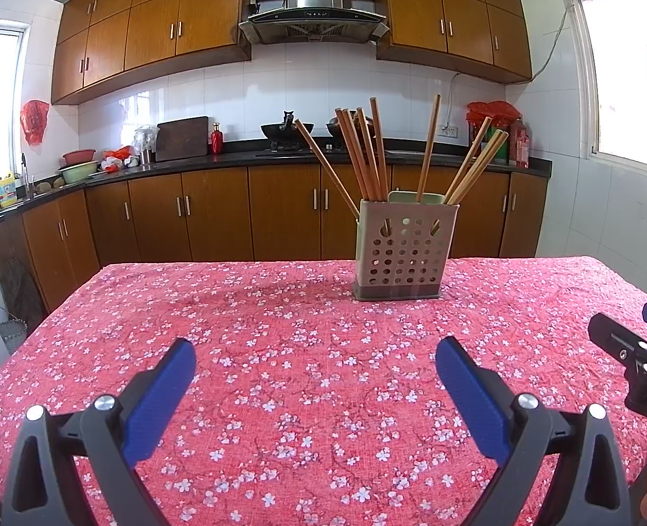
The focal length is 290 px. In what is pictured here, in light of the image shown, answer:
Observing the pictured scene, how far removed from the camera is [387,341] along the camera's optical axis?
32.5 centimetres

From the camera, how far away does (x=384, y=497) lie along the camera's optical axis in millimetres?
155

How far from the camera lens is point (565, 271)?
50.3cm

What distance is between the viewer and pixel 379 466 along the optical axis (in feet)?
0.59

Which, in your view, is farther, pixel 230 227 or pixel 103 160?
pixel 103 160

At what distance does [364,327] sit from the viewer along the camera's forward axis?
0.35m

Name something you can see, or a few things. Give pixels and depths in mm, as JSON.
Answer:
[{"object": "bench", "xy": [270, 378], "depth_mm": 272}, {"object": "perforated holder", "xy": [401, 253], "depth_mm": 389}]

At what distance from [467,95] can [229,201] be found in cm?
196.3

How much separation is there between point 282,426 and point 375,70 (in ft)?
7.26

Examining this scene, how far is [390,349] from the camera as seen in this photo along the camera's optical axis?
0.31 metres

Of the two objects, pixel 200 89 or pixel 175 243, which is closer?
pixel 175 243

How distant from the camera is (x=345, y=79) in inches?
70.18

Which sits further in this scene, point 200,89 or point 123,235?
point 200,89

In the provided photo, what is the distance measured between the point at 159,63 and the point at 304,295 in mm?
1939

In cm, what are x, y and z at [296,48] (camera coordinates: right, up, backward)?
(-18.4, 153.6, -166.6)

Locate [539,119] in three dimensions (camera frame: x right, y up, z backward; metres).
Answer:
(1.579, 1.035, -1.485)

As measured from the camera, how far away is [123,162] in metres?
1.77

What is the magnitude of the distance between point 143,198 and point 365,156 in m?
1.61
